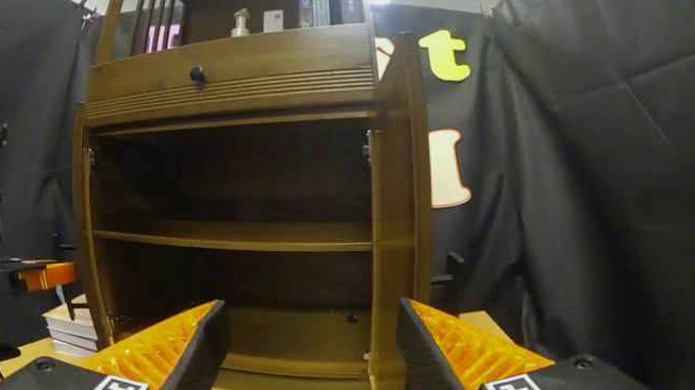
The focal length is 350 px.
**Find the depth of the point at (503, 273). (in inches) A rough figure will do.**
I'd estimate 46 in.

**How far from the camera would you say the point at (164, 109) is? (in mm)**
That's 500 mm.

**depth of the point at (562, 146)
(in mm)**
883 mm or so.

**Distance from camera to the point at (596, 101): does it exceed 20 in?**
yep

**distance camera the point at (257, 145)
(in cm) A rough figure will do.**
That's 89 cm.

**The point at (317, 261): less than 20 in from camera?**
nope

